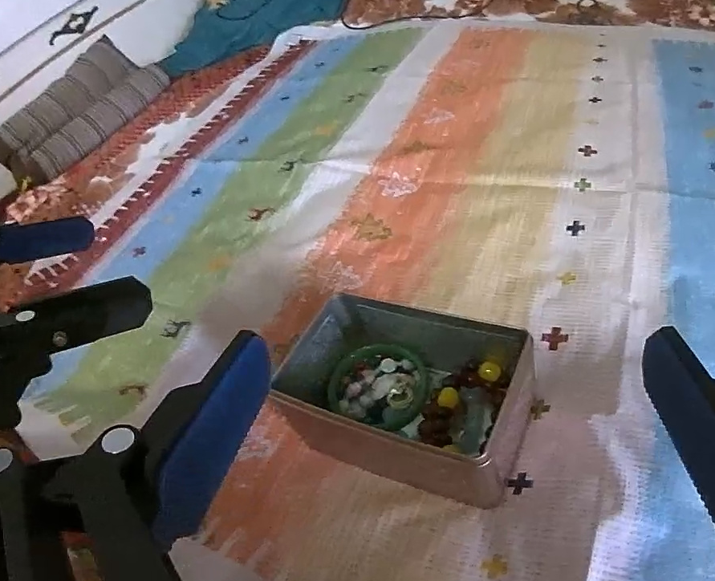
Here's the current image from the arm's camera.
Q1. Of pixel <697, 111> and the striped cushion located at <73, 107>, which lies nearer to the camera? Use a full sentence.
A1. Between the striped cushion located at <73, 107> and pixel <697, 111>, the nearer to the camera turns out to be pixel <697, 111>.

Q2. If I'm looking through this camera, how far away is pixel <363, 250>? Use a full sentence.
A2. The photo places pixel <363, 250> at a depth of 459 mm.

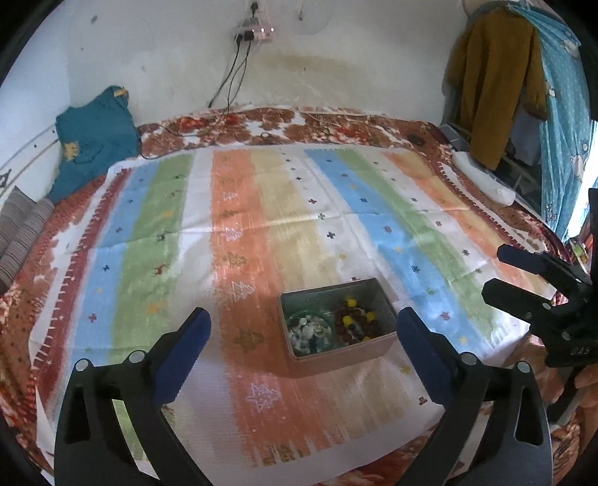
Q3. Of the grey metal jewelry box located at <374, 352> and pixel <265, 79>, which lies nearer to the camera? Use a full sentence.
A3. Between pixel <265, 79> and the grey metal jewelry box located at <374, 352>, the nearer to the camera turns out to be the grey metal jewelry box located at <374, 352>.

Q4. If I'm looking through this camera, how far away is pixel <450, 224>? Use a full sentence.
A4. The photo places pixel <450, 224> at a depth of 563 mm.

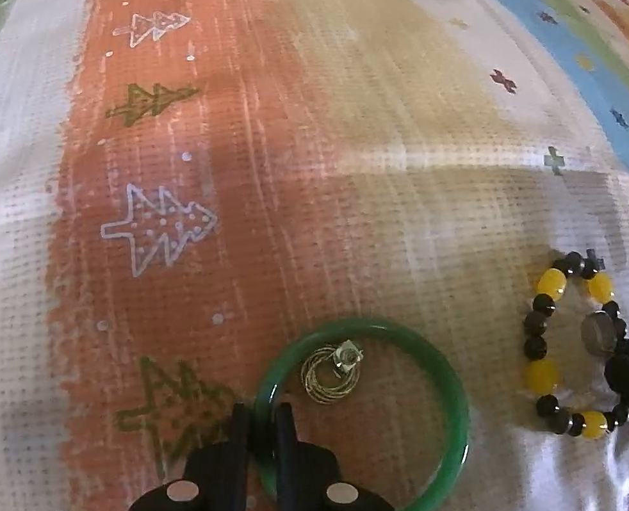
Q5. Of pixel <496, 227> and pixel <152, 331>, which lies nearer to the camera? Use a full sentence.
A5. Between pixel <152, 331> and pixel <496, 227>, the nearer to the camera turns out to be pixel <152, 331>.

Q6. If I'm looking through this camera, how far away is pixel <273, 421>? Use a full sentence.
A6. The photo places pixel <273, 421> at a depth of 109 mm.

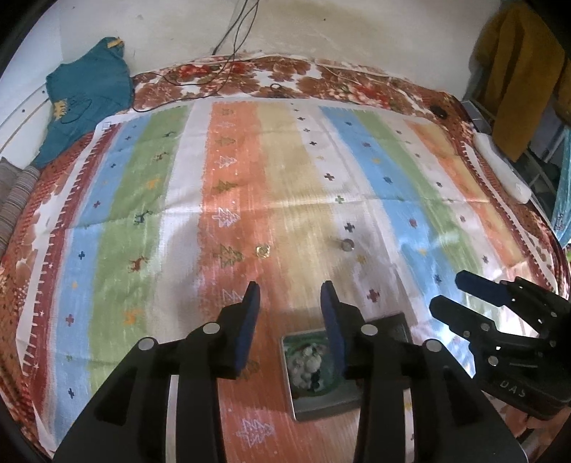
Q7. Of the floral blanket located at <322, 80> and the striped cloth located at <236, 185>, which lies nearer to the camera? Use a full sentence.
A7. Between the striped cloth located at <236, 185> and the floral blanket located at <322, 80>, the nearer to the camera turns out to be the striped cloth.

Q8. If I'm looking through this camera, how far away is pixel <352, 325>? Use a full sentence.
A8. The photo places pixel <352, 325> at a depth of 84 mm.

